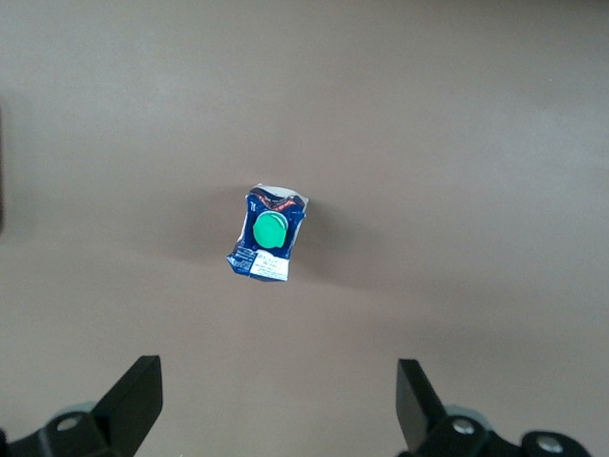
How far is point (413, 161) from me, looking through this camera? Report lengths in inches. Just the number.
21.9
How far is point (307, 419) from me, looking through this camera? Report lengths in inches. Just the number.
24.6
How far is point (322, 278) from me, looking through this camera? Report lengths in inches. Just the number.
23.1
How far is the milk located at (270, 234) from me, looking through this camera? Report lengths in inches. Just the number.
14.8
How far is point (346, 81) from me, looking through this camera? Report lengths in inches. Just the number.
21.2
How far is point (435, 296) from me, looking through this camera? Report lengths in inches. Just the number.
23.2
